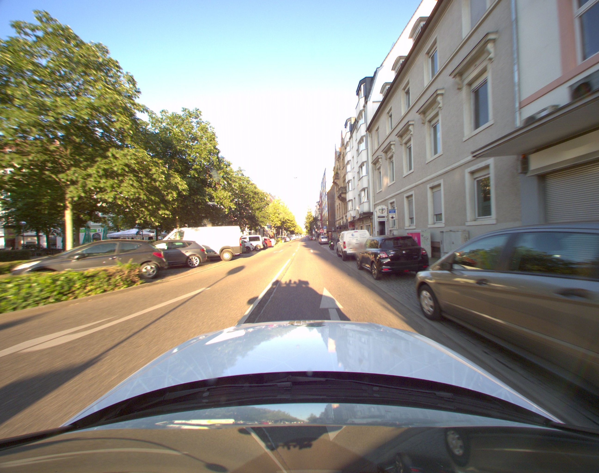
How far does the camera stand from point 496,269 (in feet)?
8.49

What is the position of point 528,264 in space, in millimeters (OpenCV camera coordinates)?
(2433, 311, 2424)

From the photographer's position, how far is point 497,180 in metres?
7.83

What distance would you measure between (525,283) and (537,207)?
6406mm

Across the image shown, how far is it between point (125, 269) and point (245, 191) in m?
24.9

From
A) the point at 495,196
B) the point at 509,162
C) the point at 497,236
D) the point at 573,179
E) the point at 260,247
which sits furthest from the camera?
the point at 260,247

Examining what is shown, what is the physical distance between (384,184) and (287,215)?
173 feet

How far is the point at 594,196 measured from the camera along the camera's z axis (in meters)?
5.31

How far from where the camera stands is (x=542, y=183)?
645 cm

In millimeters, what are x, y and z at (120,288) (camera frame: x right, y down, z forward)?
(-5278, 1515, 6441)

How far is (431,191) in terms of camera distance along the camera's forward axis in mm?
12083

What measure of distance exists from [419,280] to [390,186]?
49.6ft

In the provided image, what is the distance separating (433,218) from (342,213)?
96.3ft

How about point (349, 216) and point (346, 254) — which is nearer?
point (346, 254)

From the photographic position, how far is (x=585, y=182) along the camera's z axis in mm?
5482

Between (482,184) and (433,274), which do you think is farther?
(482,184)

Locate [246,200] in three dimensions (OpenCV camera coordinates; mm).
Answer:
(-7954, -4778, 31403)

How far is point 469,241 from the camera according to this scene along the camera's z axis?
3206 millimetres

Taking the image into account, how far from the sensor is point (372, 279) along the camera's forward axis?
7.78 m

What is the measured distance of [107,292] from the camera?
20.1 feet

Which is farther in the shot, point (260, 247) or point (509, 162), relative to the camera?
point (260, 247)

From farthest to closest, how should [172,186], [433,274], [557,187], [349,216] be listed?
[349,216], [172,186], [557,187], [433,274]

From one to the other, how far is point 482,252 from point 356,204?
26.4m
